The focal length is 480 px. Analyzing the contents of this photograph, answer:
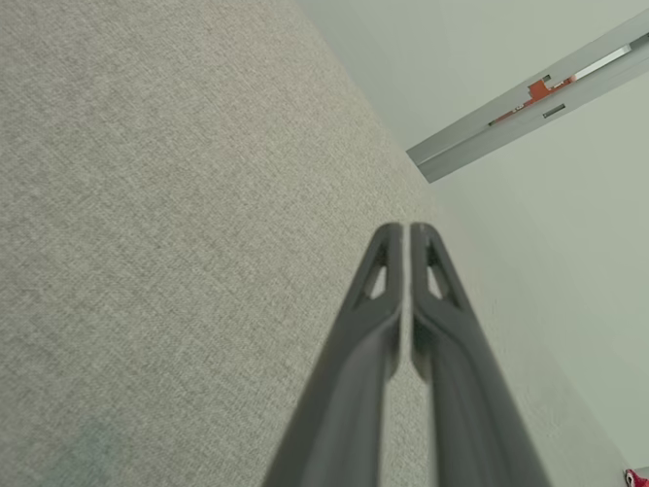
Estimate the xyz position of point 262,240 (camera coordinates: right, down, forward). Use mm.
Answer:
(-29, -2, 240)

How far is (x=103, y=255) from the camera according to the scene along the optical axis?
182 mm

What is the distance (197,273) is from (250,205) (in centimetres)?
5.1

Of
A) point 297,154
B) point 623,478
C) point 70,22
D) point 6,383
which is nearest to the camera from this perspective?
point 6,383

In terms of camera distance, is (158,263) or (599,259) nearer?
(158,263)

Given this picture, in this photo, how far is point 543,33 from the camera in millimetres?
612

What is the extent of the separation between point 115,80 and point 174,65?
3.8 centimetres

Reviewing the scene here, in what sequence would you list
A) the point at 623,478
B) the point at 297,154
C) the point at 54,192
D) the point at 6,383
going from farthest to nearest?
the point at 623,478, the point at 297,154, the point at 54,192, the point at 6,383

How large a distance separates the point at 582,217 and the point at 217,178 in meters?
0.714

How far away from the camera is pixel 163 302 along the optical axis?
0.191m

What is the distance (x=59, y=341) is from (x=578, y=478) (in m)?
0.464

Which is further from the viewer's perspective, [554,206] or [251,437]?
[554,206]

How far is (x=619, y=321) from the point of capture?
33.65 inches

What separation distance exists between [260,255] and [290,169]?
0.067 m

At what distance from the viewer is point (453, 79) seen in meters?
0.688

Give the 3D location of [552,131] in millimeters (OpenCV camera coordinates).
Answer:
(356, -174, 687)

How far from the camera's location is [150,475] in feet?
0.549

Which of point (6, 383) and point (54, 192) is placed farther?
point (54, 192)

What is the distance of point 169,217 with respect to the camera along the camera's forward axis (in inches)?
8.14

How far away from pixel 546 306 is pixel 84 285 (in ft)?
2.896

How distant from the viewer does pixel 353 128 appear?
0.366m

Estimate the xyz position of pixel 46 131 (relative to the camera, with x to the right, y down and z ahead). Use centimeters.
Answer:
(-10.0, -4.1, 18.4)

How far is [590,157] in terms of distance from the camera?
27.26 inches
